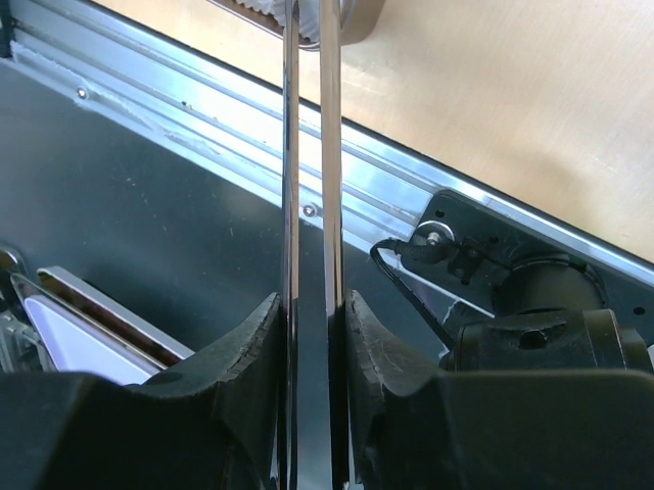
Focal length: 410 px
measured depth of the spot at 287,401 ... 123 mm
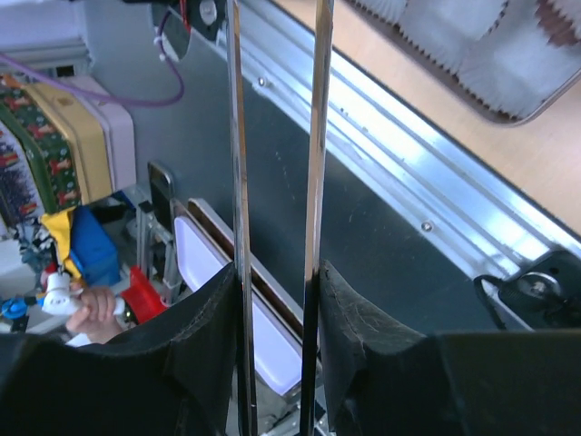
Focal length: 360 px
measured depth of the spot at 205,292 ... 105 mm
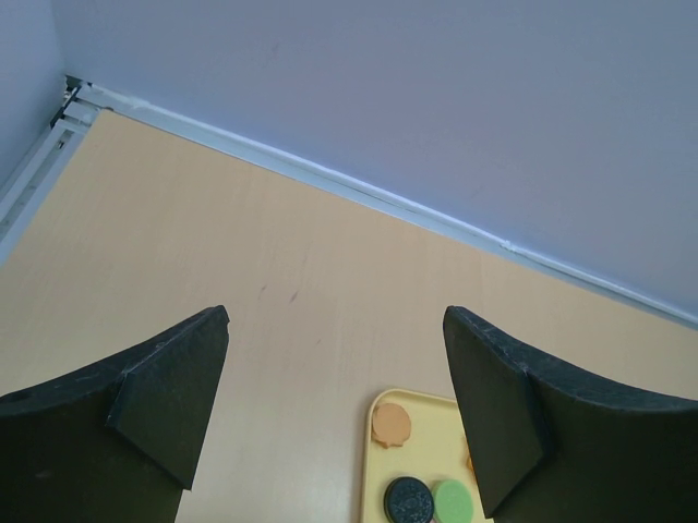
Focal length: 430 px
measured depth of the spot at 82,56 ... 465 mm
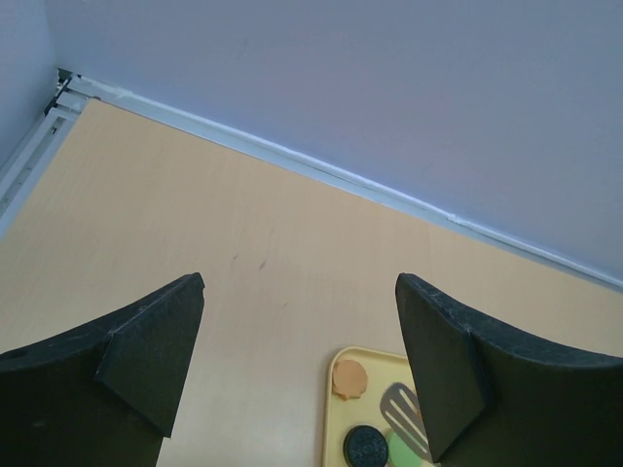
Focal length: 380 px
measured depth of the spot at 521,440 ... 66 mm
